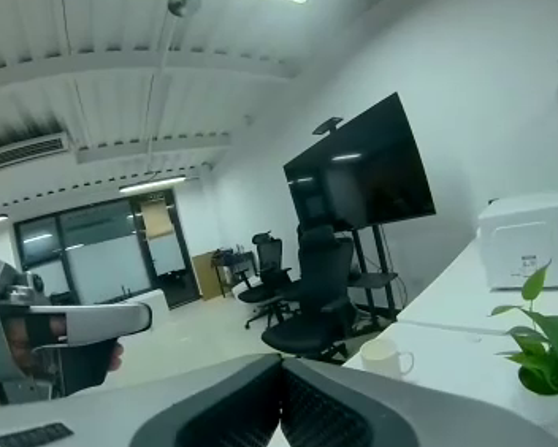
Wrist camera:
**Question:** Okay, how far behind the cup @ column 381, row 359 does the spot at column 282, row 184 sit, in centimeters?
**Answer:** It's 260 centimetres deeper.

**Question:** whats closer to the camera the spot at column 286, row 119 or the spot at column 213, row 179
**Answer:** Going with the spot at column 286, row 119.

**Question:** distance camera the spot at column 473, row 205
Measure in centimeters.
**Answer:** 133 centimetres, roughly.

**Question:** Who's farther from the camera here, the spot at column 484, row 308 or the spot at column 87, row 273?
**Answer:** Farther: the spot at column 87, row 273

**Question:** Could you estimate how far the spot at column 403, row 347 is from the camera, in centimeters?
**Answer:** The depth is 54 centimetres.

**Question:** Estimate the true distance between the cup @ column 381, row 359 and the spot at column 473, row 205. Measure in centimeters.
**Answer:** About 148 centimetres.

